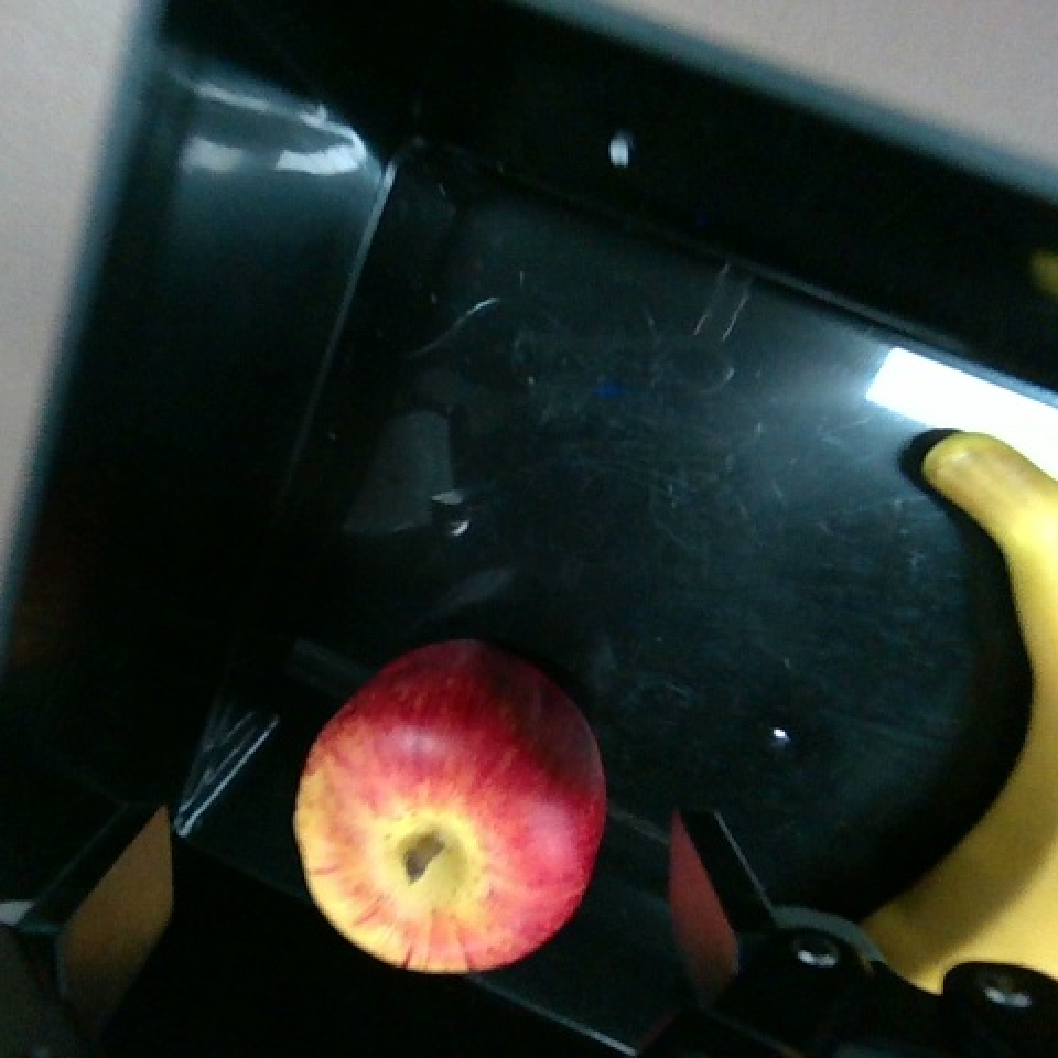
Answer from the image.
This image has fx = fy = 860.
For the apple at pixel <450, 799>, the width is 7.3 cm.
